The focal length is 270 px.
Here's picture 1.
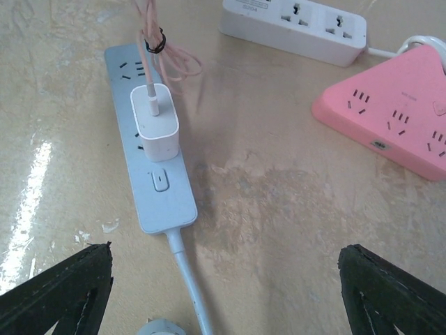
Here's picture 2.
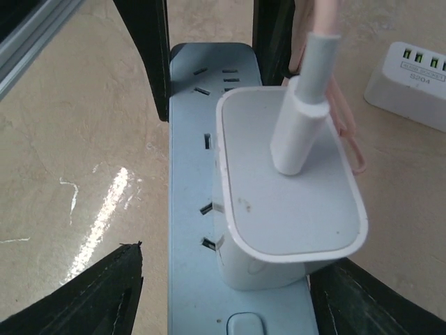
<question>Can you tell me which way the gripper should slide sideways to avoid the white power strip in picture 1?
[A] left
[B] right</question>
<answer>A</answer>
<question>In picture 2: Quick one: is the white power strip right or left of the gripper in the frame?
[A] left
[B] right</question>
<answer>B</answer>
